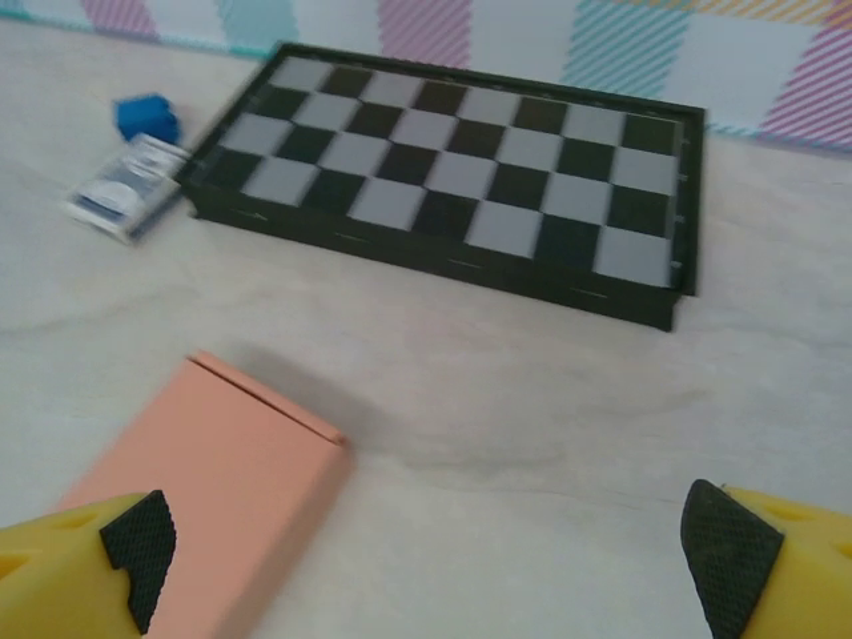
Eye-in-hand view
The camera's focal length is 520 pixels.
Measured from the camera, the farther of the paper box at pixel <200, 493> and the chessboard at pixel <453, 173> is the chessboard.
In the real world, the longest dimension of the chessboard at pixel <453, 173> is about 35.1 centimetres.
